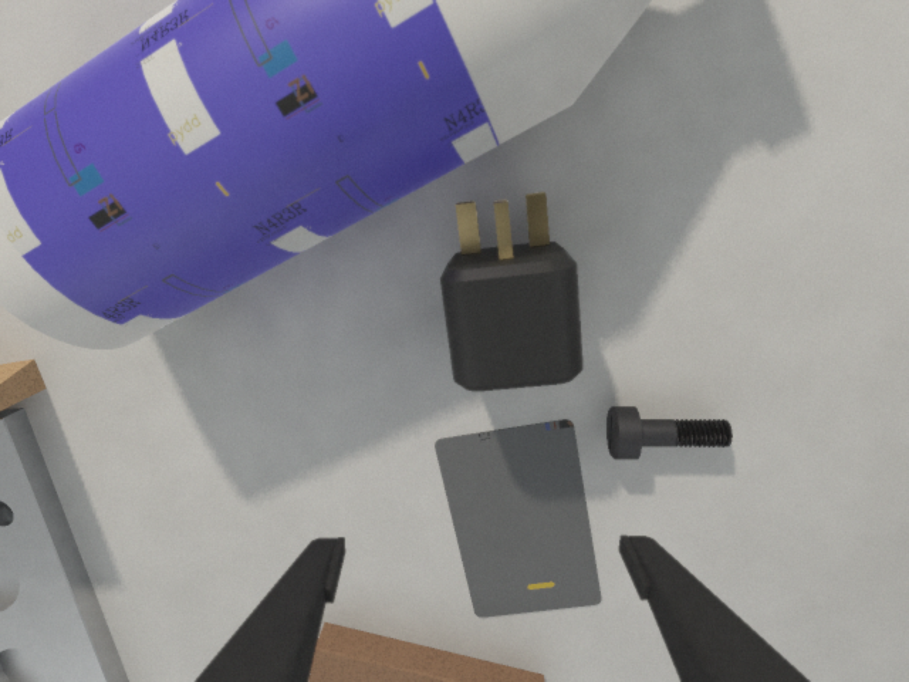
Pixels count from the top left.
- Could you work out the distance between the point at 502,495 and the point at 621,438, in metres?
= 0.06
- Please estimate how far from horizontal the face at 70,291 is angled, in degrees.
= 29
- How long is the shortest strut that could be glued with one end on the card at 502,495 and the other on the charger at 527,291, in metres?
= 0.03
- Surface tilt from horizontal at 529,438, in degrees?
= 0
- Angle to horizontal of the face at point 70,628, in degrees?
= 0
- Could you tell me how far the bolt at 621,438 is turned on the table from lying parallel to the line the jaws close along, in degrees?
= 2
